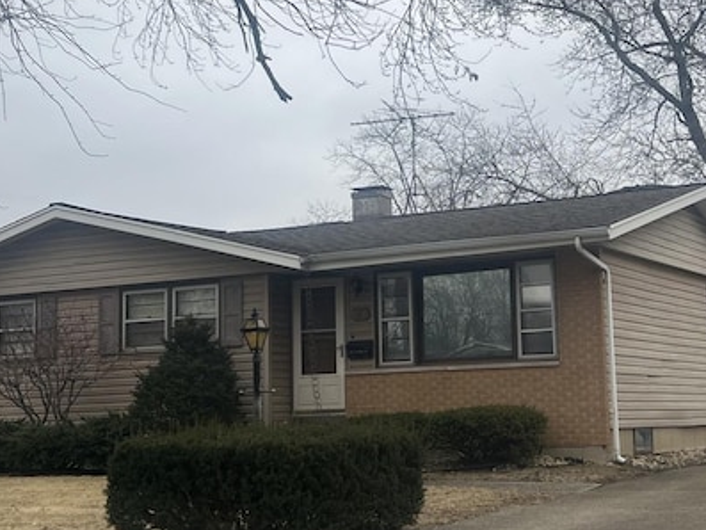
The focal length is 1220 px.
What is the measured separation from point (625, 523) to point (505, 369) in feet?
20.5

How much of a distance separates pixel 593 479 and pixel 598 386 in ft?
6.64

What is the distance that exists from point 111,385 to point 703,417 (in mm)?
9604

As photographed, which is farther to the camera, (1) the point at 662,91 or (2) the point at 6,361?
(1) the point at 662,91

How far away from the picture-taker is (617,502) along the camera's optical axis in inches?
481

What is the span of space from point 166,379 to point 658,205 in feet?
24.7

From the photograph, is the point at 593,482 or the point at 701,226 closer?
the point at 593,482

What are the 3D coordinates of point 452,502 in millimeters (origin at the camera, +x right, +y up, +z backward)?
(1010, -2404, -12439)

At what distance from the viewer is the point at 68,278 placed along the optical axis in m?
20.0

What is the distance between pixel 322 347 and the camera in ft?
61.0

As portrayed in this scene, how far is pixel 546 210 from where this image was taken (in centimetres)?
1908

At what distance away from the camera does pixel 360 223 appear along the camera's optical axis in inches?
887

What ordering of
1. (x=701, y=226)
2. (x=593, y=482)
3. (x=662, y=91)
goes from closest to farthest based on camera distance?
(x=593, y=482)
(x=701, y=226)
(x=662, y=91)

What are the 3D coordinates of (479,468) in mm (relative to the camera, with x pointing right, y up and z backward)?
(1631, -2627, -15825)

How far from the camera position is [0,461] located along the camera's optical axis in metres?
17.8

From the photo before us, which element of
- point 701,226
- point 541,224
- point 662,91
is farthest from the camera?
point 662,91

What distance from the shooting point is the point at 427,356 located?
17.5m

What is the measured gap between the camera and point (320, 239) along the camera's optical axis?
20227 millimetres

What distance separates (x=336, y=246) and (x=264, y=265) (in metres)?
1.15

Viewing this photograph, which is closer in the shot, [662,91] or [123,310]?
[123,310]

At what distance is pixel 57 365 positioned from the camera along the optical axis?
19328 millimetres

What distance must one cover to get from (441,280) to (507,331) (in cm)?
127

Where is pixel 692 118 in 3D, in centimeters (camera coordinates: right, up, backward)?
(844, 364, -3012)
